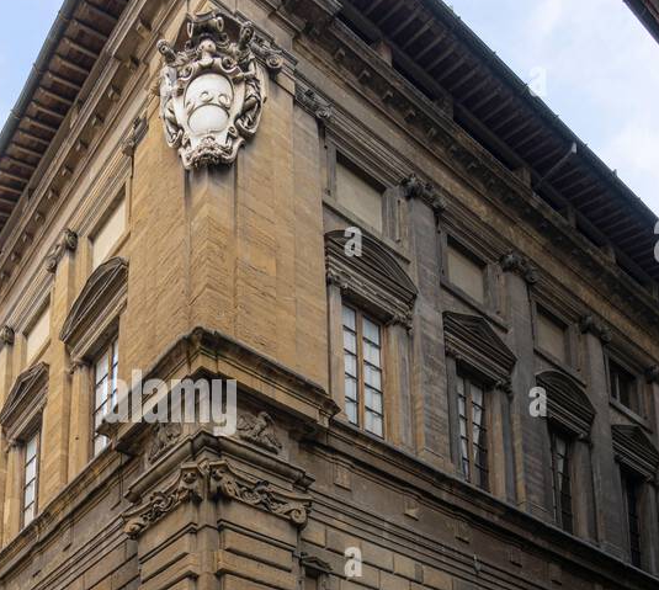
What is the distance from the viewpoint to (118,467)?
1938 centimetres

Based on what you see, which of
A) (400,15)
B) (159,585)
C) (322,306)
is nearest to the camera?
(159,585)

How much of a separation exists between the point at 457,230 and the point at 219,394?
30.5ft

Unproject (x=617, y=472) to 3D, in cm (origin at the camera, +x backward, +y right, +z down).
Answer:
(-2838, 635, 397)

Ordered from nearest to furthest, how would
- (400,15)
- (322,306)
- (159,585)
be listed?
1. (159,585)
2. (322,306)
3. (400,15)

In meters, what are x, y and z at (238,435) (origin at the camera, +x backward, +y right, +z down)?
(-17.22, -1.26, 1.94)

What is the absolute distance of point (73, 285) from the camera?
24626 mm

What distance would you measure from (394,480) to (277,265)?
3965 millimetres

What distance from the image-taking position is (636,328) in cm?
3180

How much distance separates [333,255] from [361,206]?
195 centimetres

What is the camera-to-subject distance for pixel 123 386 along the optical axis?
20.2 m

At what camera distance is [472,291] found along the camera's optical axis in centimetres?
2555

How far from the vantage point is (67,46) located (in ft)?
80.6

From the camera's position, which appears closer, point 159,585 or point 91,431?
point 159,585

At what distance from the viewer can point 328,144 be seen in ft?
73.2

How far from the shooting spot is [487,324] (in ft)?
81.7

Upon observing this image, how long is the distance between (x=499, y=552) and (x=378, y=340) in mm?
4403

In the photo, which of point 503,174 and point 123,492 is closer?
point 123,492

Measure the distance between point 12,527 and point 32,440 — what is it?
1.91m

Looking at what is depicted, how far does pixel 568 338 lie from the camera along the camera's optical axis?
28671 mm

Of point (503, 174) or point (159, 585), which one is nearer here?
point (159, 585)

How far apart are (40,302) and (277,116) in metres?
8.55

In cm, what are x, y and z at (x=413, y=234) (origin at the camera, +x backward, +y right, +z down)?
(-2381, 151, -108)
